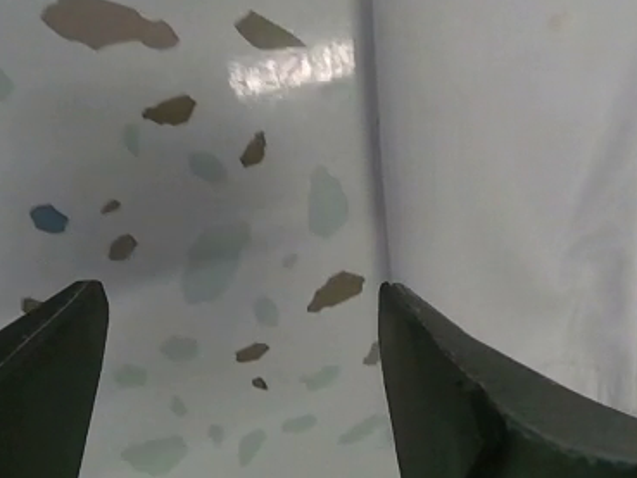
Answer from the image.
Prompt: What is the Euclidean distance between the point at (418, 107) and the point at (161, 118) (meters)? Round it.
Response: Straight line: 0.07 m.

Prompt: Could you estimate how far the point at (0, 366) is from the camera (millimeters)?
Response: About 93 mm from the camera.

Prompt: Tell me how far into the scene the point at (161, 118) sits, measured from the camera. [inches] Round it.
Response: The camera is 7 in from the point at (161, 118).

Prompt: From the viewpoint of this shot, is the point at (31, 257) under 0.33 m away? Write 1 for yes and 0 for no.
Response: 1

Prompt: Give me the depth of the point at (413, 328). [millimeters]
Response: Maybe 116 mm.

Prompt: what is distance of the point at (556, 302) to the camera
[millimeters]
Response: The camera is 241 mm from the point at (556, 302).

